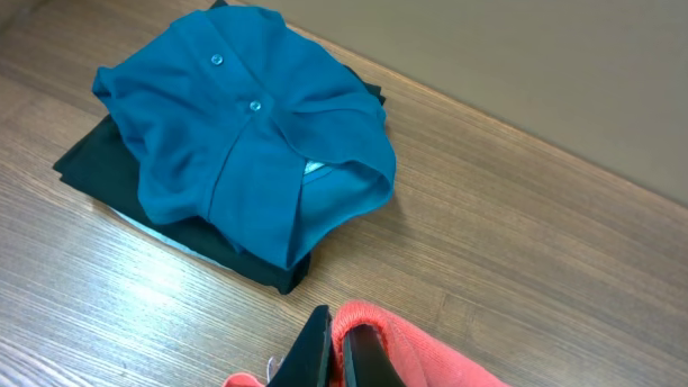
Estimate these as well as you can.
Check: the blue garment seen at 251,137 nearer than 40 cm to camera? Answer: yes
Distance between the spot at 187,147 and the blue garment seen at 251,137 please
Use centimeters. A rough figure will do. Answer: approx. 6 cm
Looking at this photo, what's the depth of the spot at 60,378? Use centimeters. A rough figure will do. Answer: approx. 31 cm
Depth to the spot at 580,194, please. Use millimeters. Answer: approx. 509 mm
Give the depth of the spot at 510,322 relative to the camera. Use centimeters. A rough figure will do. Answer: approx. 41 cm
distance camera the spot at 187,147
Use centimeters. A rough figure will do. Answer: approx. 32 cm
